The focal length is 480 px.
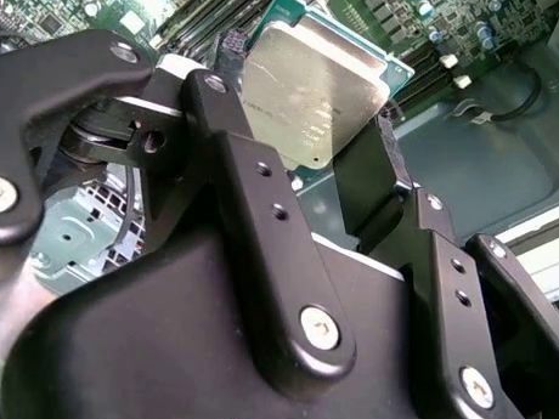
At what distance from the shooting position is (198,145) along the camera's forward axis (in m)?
0.10

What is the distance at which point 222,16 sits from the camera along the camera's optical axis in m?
0.31

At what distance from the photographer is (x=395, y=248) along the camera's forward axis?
116 mm

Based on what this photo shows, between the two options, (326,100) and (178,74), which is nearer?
(178,74)

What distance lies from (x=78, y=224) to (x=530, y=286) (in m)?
0.29

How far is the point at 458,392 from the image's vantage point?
0.07 meters

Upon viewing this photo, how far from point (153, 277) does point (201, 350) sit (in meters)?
0.01

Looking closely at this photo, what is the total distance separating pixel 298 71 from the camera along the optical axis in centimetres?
13.7

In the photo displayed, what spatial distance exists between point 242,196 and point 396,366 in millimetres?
37

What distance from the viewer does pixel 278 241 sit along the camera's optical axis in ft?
0.25

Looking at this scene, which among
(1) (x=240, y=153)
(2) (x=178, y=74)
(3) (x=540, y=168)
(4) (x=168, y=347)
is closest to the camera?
(4) (x=168, y=347)

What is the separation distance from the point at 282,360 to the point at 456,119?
31.7cm

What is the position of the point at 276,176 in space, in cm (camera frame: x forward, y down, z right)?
(9.1, -0.6, -0.1)

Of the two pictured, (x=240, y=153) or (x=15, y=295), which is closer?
(x=15, y=295)

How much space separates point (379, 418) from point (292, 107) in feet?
0.32

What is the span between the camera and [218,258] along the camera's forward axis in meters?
0.08

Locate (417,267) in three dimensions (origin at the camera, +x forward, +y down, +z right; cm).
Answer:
(10.2, 1.2, 2.9)

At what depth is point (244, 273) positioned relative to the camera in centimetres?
7.4

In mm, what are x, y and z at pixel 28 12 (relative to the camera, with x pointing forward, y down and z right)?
(316, -135, -172)

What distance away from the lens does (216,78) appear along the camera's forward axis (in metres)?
0.11

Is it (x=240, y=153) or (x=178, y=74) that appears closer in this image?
(x=240, y=153)

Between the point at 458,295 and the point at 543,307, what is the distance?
32 millimetres

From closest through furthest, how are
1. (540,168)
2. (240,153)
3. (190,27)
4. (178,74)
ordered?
(240,153)
(178,74)
(540,168)
(190,27)
